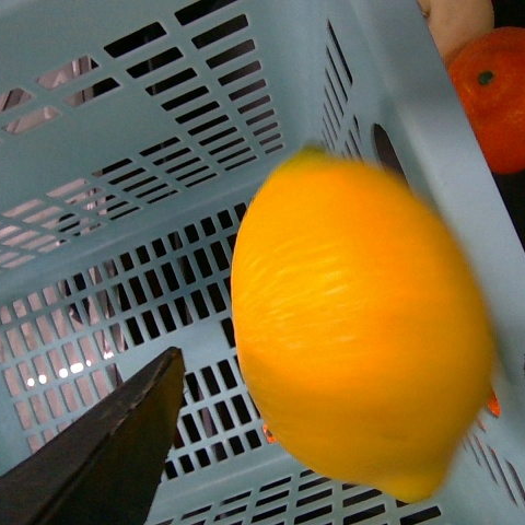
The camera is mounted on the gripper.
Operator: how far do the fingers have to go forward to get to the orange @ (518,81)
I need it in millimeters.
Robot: 225 mm ahead.
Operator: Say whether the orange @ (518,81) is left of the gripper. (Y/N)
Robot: N
